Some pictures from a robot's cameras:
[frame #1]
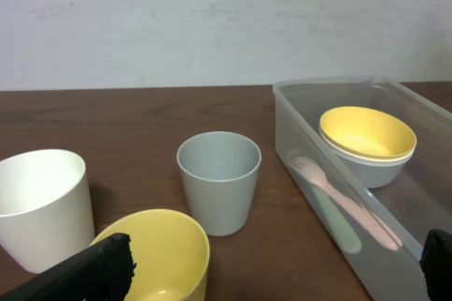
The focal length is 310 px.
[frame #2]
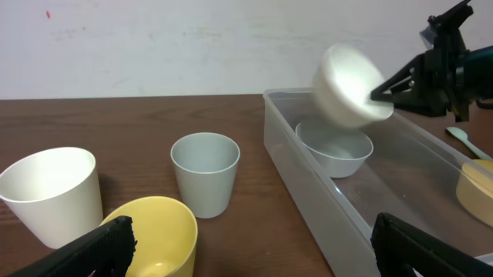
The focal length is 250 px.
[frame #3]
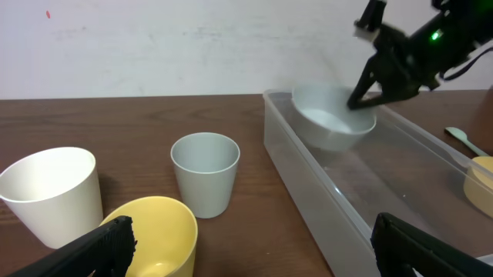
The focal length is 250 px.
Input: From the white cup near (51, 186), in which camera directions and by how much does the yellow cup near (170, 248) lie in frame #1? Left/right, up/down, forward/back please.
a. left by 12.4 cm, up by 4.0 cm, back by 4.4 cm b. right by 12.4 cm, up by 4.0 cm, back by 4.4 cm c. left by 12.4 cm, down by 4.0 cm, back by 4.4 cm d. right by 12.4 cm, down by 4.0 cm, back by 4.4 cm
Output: d
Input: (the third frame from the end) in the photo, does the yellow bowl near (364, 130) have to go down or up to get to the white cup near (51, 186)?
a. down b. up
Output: a
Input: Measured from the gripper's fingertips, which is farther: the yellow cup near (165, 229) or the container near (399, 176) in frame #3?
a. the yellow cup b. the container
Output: b
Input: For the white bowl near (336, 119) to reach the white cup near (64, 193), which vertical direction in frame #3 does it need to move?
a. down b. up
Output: a
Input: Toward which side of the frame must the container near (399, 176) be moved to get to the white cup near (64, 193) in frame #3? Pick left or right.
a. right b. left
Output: b
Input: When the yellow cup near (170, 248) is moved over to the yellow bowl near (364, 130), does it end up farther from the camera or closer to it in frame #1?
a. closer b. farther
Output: b
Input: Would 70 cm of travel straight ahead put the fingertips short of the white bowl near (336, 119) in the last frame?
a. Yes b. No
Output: b
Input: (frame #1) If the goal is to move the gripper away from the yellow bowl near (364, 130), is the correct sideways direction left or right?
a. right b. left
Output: b
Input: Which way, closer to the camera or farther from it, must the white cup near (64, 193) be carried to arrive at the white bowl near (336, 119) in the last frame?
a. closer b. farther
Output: b
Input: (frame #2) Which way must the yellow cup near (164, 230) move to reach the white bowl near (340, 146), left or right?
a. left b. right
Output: b
